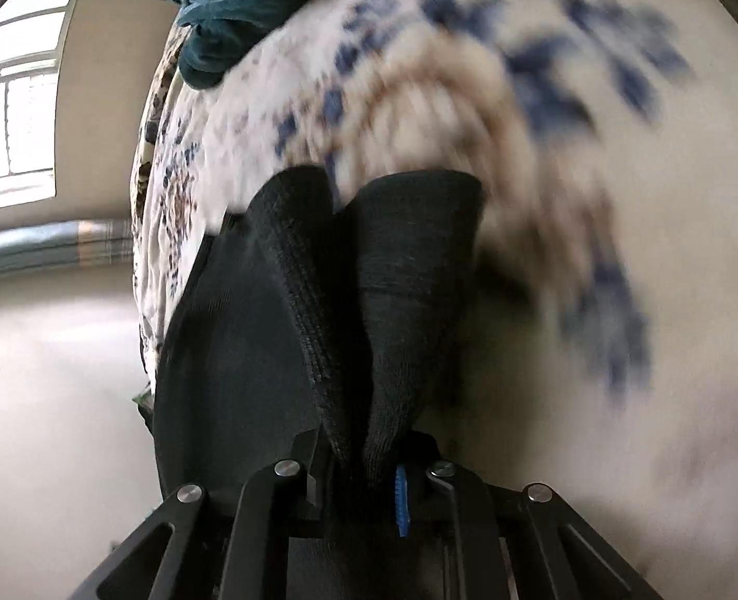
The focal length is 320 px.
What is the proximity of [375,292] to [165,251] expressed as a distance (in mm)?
493

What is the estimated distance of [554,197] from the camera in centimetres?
8.8

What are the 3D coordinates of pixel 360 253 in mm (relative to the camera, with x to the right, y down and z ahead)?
(-3, -15, 101)

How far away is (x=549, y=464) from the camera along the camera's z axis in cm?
9.2

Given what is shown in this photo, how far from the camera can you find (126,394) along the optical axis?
4.495 feet

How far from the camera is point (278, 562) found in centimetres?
4.5

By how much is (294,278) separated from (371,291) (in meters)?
0.024

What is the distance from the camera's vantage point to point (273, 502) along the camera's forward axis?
0.062m

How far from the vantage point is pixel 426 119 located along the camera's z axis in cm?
11.6

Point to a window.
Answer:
(2, 101)

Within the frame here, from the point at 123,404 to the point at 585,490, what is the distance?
1988 millimetres

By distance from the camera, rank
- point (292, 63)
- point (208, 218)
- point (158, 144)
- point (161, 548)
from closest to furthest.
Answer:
1. point (161, 548)
2. point (292, 63)
3. point (208, 218)
4. point (158, 144)

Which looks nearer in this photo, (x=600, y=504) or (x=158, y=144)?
(x=600, y=504)

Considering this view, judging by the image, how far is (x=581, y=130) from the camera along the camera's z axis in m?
0.077

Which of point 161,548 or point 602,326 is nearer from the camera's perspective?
point 161,548

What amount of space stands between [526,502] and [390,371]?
53 millimetres

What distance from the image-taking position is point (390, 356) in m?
0.089

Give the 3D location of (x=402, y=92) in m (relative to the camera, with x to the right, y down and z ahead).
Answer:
(0.016, -0.096, 0.122)
